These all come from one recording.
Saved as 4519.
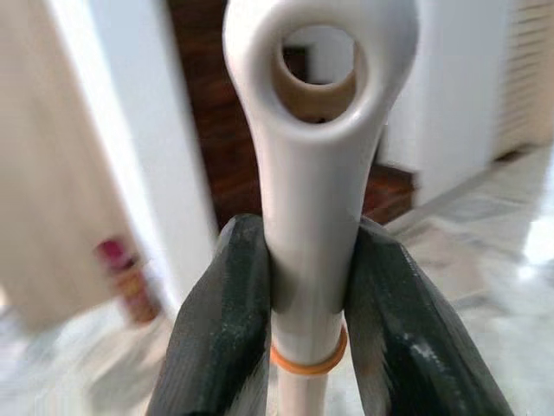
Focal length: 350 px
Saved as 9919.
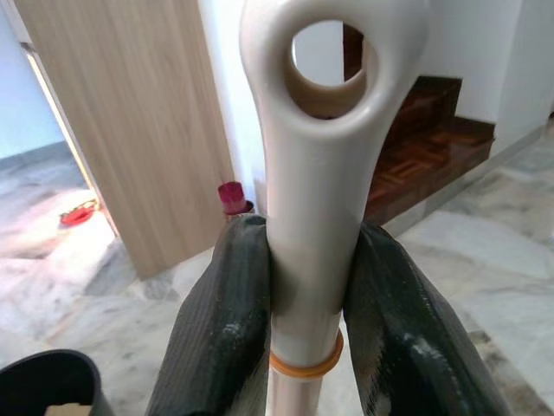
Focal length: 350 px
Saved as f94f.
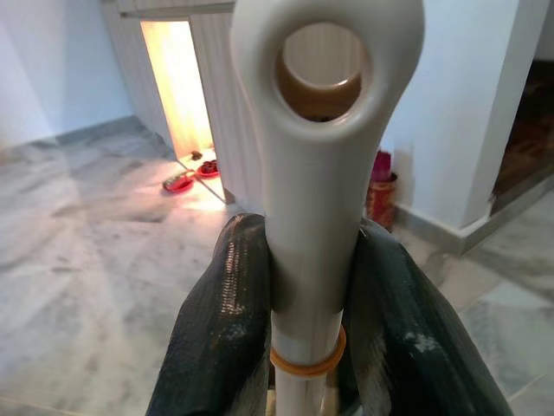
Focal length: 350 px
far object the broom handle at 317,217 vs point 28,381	Point 28,381
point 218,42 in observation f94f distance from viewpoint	1029 millimetres
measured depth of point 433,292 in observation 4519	67 millimetres
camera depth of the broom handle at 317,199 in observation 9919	66 millimetres
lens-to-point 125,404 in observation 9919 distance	845 millimetres
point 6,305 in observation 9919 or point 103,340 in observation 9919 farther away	Point 6,305 in observation 9919
